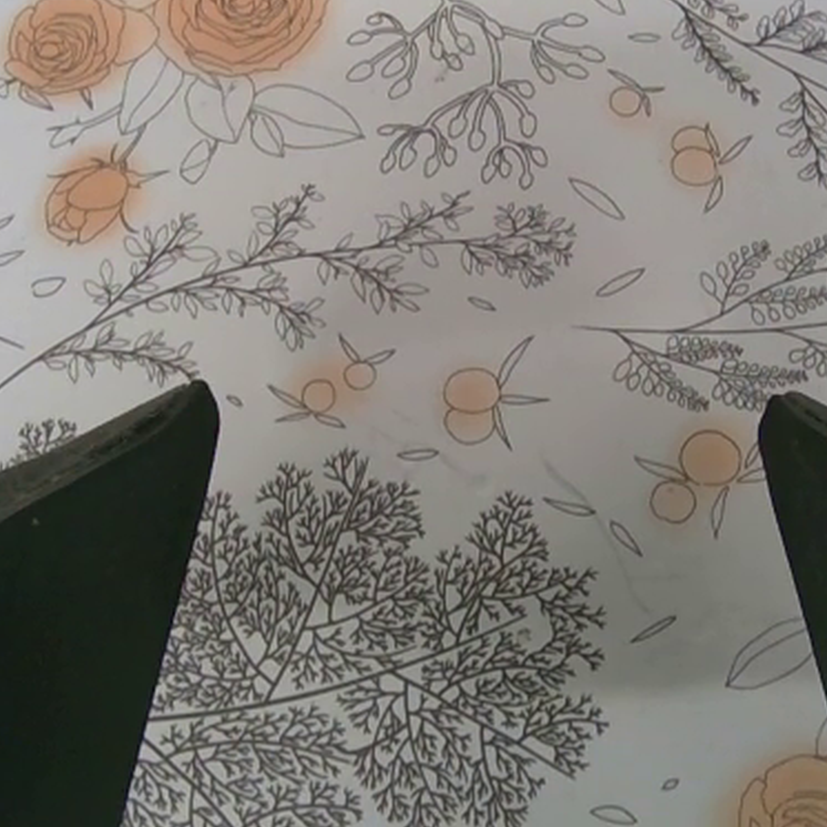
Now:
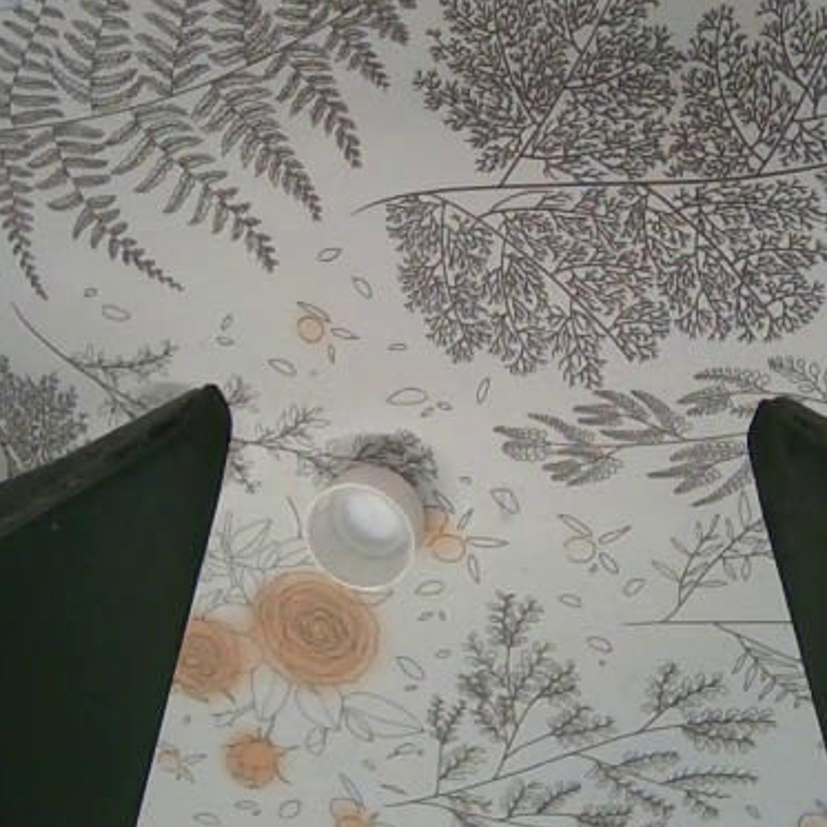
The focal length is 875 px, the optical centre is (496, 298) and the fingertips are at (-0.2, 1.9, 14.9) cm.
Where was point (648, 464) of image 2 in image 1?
out of view
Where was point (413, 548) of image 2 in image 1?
out of view
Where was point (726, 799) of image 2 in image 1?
out of view
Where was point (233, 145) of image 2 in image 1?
out of view
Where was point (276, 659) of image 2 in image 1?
out of view
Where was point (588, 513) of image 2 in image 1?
out of view
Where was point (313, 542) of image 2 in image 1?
out of view
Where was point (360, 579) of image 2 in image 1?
out of view
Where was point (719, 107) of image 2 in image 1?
[217, 615]
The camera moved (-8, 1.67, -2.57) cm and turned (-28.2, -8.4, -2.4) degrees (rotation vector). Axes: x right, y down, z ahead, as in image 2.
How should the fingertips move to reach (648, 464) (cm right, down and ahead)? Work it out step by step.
In image 1: out of view, so can't triangulate
Depth by eye ≈ 22.8 cm
Right of the camera = (x − centre x) × depth / focal length = (648 − 496) × 22.8 / 875 = 4.0 cm
Down from the camera = (y − centre y) × depth / focal length = (464 − 298) × 22.8 / 875 = 4.3 cm
From the fingertips = (right, down, depth) − fingertips = (4.0, 4.3, 22.8) − (-0.2, 1.9, 14.9) = (4.2, 2.4, 7.9) cm
Would the fingertips close on that exact spot? no
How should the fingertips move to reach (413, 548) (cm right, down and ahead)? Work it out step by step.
In image 1: out of view, so can't triangulate
Depth by eye ≈ 22.9 cm
Right of the camera = (x − centre x) × depth / focal length = (413 − 496) × 22.9 / 875 = -2.2 cm
Down from the camera = (y − centre y) × depth / focal length = (548 − 298) × 22.9 / 875 = 6.5 cm
From the fingertips = (right, down, depth) − fingertips = (-2.2, 6.5, 22.9) − (-0.2, 1.9, 14.9) = (-2.0, 4.6, 8.0) cm
Would the fingertips close on that exact spot? no
